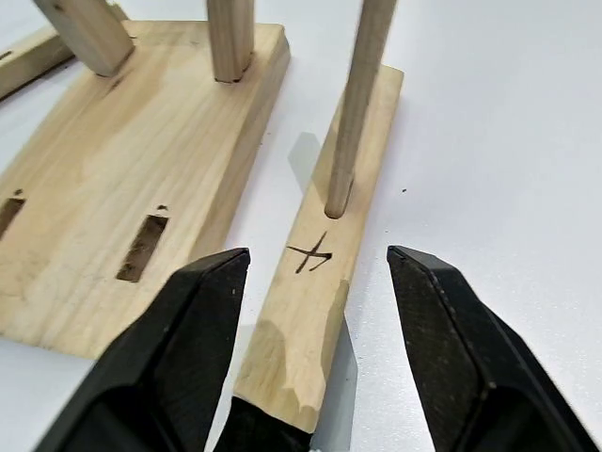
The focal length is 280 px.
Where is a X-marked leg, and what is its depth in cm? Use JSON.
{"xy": [309, 310], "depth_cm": 12.5}
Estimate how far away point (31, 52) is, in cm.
23.3
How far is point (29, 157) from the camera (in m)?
0.179
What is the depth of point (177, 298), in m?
0.064
